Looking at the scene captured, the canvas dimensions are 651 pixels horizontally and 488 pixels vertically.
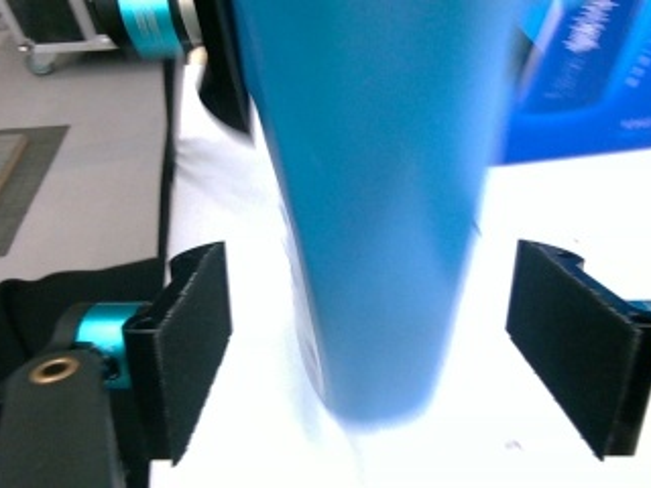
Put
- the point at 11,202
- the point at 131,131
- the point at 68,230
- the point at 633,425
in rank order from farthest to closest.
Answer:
the point at 131,131 > the point at 11,202 > the point at 68,230 > the point at 633,425

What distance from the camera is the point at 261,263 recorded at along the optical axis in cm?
27.4

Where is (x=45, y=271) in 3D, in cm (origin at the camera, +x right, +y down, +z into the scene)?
(-66.3, 6.5, 103.9)

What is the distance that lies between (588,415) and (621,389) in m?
0.011

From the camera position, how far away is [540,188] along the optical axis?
1.039 feet

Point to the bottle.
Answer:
(371, 204)

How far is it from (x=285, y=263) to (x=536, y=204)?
17.8cm

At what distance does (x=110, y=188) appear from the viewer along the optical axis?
1.236 metres

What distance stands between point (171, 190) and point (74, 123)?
1.402 meters

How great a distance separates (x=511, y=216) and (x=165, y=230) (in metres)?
0.239

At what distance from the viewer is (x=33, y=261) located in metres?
1.063

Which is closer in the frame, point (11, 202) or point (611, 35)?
point (611, 35)

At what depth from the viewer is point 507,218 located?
11.66 inches

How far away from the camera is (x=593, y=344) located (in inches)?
2.86

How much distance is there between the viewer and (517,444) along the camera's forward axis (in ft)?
0.656

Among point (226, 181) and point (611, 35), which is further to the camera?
point (226, 181)

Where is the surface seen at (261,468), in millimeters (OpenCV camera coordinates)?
(-28, 99, 194)

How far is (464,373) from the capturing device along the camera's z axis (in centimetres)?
22.3
